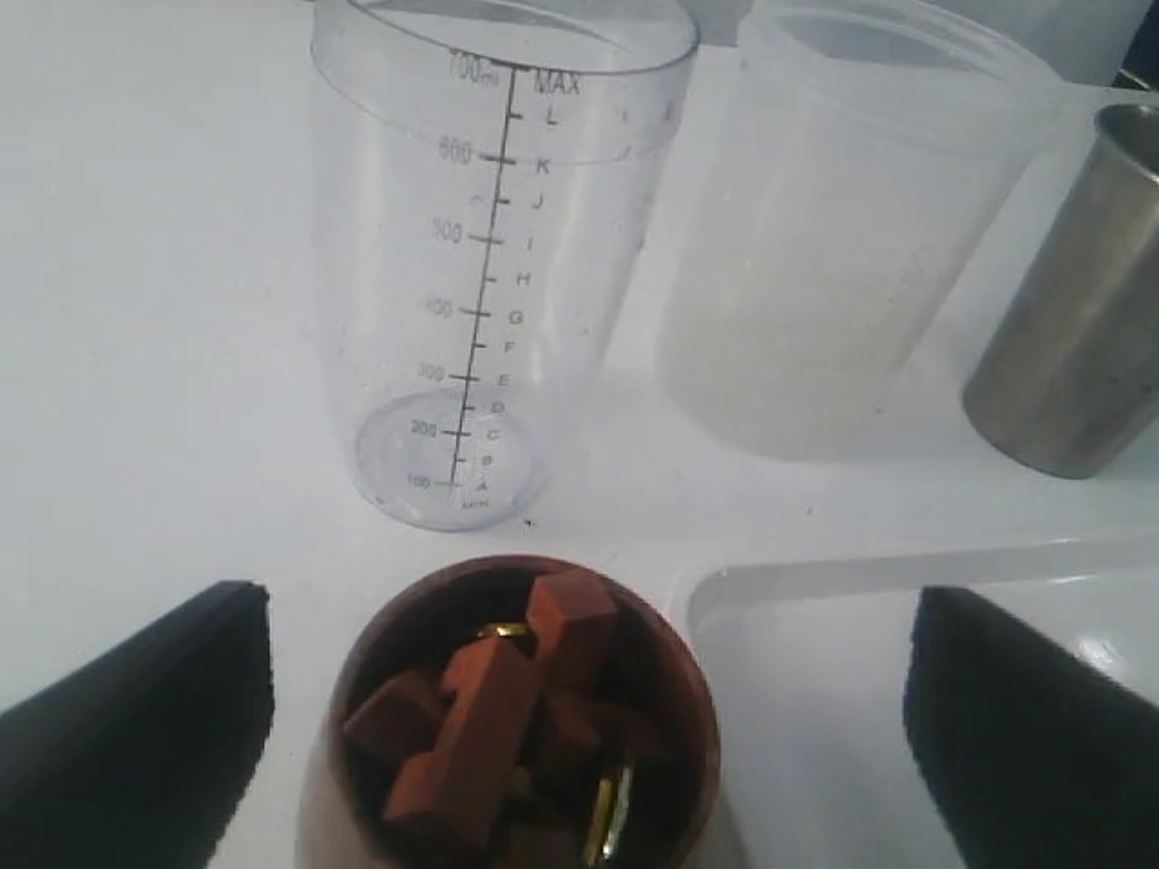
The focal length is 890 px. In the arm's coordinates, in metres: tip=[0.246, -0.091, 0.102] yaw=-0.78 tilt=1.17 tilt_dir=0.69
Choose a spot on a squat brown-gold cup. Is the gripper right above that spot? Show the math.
Squat brown-gold cup: pixel (526, 725)
Where the gripper would land: (531, 757)
Gap right in the picture: about -0.001 m
Gap up in the picture: about 0.005 m
Picture right, in the arm's axes = (cos(yaw), sin(yaw)) = (cos(-0.78), sin(-0.78)) = (0.711, -0.703)
Picture up, in the arm's axes = (-sin(yaw), cos(yaw)) = (0.703, 0.711)
Move = gap right * picture right + gap up * picture up = -0.001 * (0.711, -0.703) + 0.005 * (0.703, 0.711) = (0.003, 0.004) m
Target = tip + move = (0.246, -0.091) + (0.003, 0.004) = (0.249, -0.087) m
Distance to move = sqrt(0.003^2 + 0.004^2) = 0.005 m
Lined up (within 0.02 m)? 0.005 < 0.02, so yes
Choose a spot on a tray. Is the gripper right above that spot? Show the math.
Tray: pixel (815, 725)
Where the gripper would land: (531, 757)
Gap right in the picture: about 0.094 m
Gap up in the picture: about 0.051 m
Picture right, in the arm's axes = (cos(yaw), sin(yaw)) = (cos(-0.78), sin(-0.78)) = (0.711, -0.703)
Picture up, in the arm's axes = (-sin(yaw), cos(yaw)) = (0.703, 0.711)
Move = gap right * picture right + gap up * picture up = 0.094 * (0.711, -0.703) + 0.051 * (0.703, 0.711) = (0.103, -0.030) m
Target = tip + move = (0.246, -0.091) + (0.103, -0.030) = (0.349, -0.121) m
Distance to move = sqrt(0.103^2 + (-0.030)^2) = 0.107 m
Lined up (within 0.02 m)? 0.107 >= 0.02, so no
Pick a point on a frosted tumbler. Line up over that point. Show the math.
Frosted tumbler: pixel (852, 236)
Where the gripper would land: (531, 757)
Gap right in the picture: about 0.091 m
Gap up in the picture: about 0.161 m
Picture right, in the arm's axes = (cos(yaw), sin(yaw)) = (cos(-0.78), sin(-0.78)) = (0.711, -0.703)
Picture up, in the arm's axes = (-sin(yaw), cos(yaw)) = (0.703, 0.711)
Move = gap right * picture right + gap up * picture up = 0.091 * (0.711, -0.703) + 0.161 * (0.703, 0.711) = (0.178, 0.050) m
Target = tip + move = (0.246, -0.091) + (0.178, 0.050) = (0.424, -0.041) m
Distance to move = sqrt(0.178^2 + 0.050^2) = 0.185 m
Lined up before moving (within 0.02 m)? 0.185 >= 0.02, so no
